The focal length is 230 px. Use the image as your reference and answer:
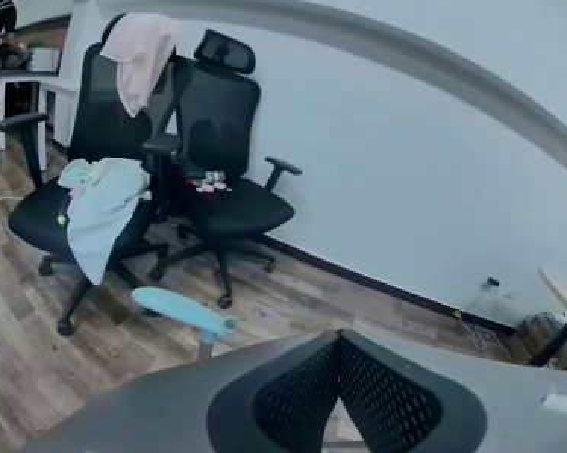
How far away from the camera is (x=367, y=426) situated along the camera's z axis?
0.08 meters

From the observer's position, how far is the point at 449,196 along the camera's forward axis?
1099mm

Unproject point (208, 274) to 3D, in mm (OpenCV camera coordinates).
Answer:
(-425, 271, 1298)

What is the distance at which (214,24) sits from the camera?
47.64 inches

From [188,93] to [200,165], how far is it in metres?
0.37

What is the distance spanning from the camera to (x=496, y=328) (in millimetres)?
1267

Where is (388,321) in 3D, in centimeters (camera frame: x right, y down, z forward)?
(62.4, 60.4, 125.3)

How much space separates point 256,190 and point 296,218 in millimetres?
348

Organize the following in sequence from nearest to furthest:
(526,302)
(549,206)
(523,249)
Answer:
(549,206) → (523,249) → (526,302)

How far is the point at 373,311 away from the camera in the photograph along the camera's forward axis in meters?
1.31

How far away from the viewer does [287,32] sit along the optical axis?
108.6 centimetres

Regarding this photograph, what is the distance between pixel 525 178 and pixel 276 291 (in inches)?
65.36

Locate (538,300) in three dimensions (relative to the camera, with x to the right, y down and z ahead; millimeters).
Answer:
(1954, 646, 1064)

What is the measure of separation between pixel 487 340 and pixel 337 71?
2.12m

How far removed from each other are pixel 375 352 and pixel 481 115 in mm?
1445

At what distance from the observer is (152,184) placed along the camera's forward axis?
2.981 feet

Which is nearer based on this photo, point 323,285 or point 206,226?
point 206,226

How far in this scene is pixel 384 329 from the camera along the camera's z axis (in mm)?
1193

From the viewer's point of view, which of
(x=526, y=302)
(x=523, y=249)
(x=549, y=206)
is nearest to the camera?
(x=549, y=206)

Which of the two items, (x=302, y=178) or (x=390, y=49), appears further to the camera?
(x=302, y=178)

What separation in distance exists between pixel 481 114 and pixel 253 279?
162.0 cm

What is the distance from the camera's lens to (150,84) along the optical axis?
835 mm
